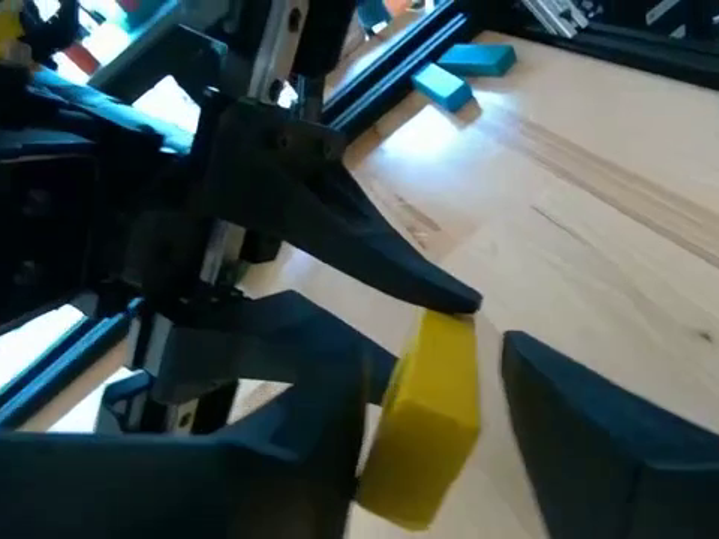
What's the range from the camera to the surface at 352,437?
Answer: 8.1 cm
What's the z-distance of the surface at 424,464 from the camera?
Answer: 8.5 cm
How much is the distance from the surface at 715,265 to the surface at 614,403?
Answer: 19.6 cm
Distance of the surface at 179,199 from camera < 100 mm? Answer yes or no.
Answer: no
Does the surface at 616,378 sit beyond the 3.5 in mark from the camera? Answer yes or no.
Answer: yes
